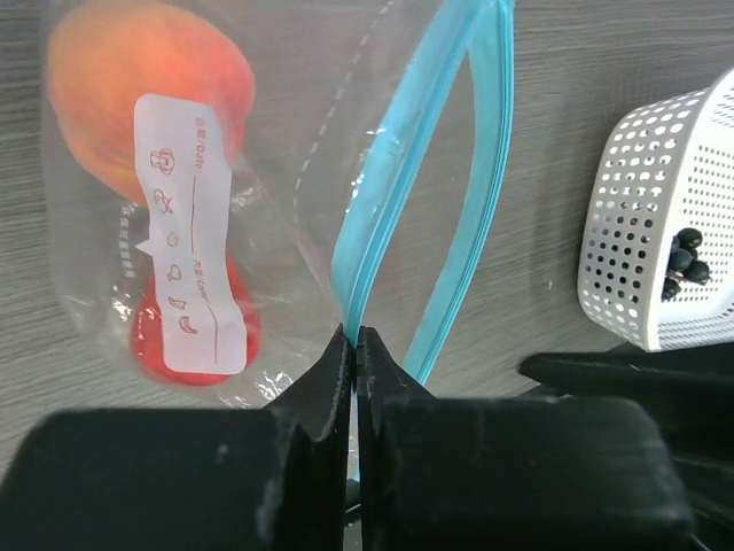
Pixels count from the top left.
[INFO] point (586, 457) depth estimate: 1.3 in
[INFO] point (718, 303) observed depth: 20.9 in
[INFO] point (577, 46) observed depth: 13.6 in
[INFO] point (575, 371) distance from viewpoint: 6.4 in
